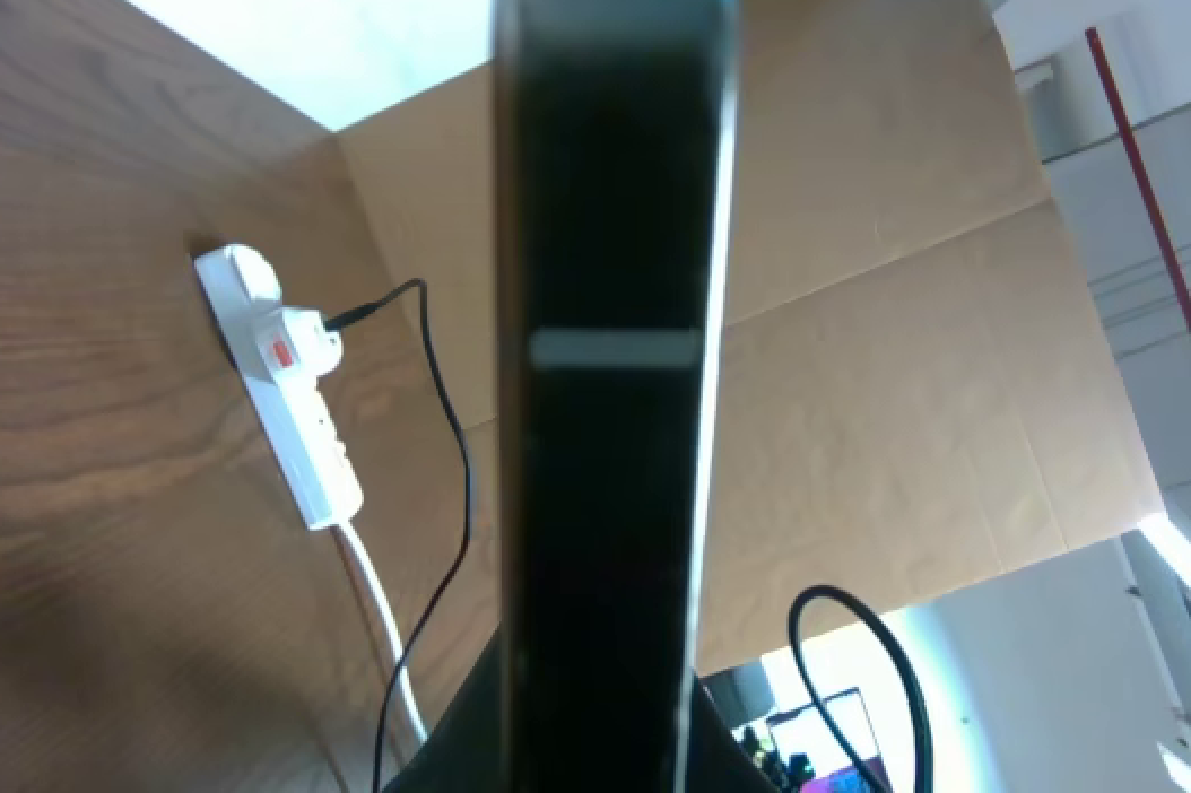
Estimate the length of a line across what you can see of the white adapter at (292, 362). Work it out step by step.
Actual size ≈ 20.3 cm
Edges: (240, 245), (358, 509)
Apparent size = √((358 − 240)² + (509 − 245)²) = 289 px
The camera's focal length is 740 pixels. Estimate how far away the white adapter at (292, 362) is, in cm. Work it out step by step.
Distance from the camera = focal length × actual size / apparent size = 740 × 20.3 / 289 = 52.0 cm
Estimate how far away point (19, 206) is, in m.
0.358
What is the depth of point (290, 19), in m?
0.651
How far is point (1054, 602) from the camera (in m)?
3.263
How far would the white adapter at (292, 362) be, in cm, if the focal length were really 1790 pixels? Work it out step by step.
Distance from the camera = focal length × actual size / apparent size = 1790 × 20.3 / 289 = 125.7 cm
